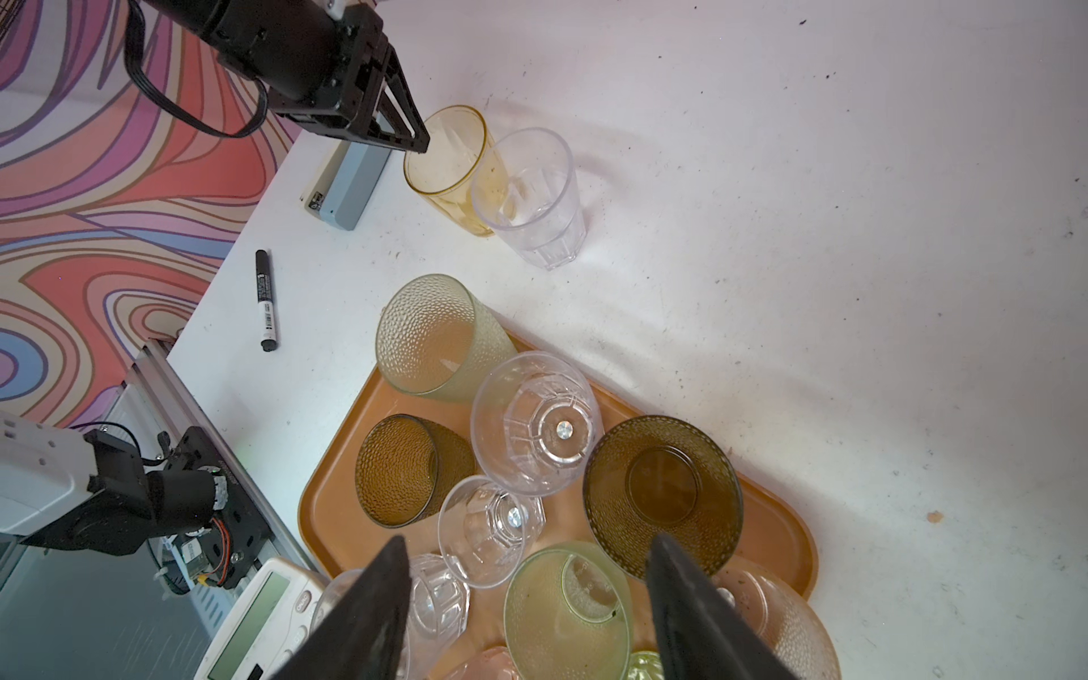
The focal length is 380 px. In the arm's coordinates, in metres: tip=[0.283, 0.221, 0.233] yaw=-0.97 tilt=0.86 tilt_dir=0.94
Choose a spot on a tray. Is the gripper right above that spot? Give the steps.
Tray: at (330, 500)
Going straight down, the gripper lands at: (599, 513)
Gap right in the picture ≈ -0.290 m
Gap up in the picture ≈ -0.001 m
Picture right, in the arm's axes = (cos(yaw), sin(yaw)) = (cos(-0.97), sin(-0.97)) = (0.565, -0.825)
Picture up, in the arm's axes = (-sin(yaw), cos(yaw)) = (0.825, 0.565)
Move = gap right × picture right + gap up × picture up = -0.290 × (0.565, -0.825) + (-0.001) × (0.825, 0.565) = (-0.165, 0.239) m
Target = tip + move = (0.283, 0.221) + (-0.165, 0.239) = (0.118, 0.460) m
Length of the move = √((-0.165)² + 0.239²) = 0.290 m
Lined up (within 0.02 m)? 0.290 ≥ 0.02, so no
